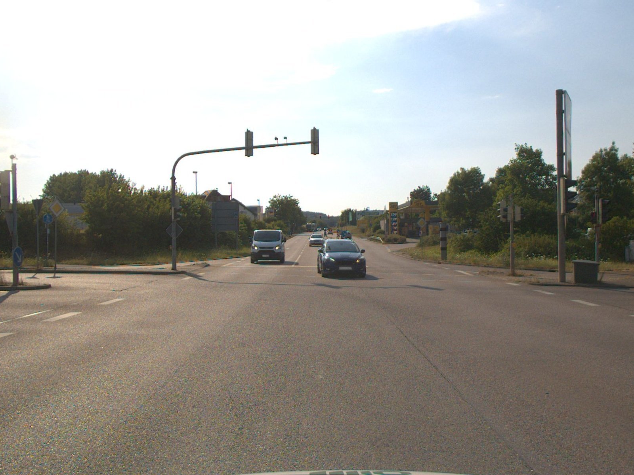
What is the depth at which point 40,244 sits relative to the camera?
142ft

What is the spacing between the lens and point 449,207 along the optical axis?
6870 cm

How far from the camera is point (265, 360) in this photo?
824 cm

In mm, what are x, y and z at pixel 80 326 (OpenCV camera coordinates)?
(-4177, 1504, 11387)

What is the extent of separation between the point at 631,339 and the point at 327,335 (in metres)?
4.81

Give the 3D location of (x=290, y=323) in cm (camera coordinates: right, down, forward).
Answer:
(-48, 151, 1174)

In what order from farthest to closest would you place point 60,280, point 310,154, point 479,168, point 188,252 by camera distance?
1. point 479,168
2. point 188,252
3. point 310,154
4. point 60,280

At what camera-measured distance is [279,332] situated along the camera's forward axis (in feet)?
35.2

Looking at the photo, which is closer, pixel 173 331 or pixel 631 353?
pixel 631 353

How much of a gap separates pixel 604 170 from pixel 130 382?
5104 centimetres

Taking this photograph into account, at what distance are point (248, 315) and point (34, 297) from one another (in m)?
7.08

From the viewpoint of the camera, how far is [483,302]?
1596 centimetres

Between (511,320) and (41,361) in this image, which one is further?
(511,320)

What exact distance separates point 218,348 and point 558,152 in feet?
54.0

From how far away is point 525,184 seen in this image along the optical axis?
2341 inches

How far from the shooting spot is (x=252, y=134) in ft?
101

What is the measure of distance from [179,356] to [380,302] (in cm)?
822

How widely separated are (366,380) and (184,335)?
429cm

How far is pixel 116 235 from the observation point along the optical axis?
155 ft

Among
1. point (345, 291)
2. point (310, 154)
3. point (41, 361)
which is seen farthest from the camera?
point (310, 154)

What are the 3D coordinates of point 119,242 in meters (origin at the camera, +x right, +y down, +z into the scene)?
(-14.56, 0.38, 47.33)

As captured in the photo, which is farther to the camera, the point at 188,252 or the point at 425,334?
the point at 188,252

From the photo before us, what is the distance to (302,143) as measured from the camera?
29984mm
